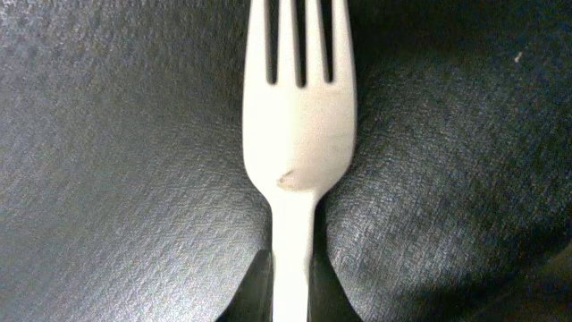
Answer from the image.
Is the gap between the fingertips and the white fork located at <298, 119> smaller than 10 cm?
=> yes
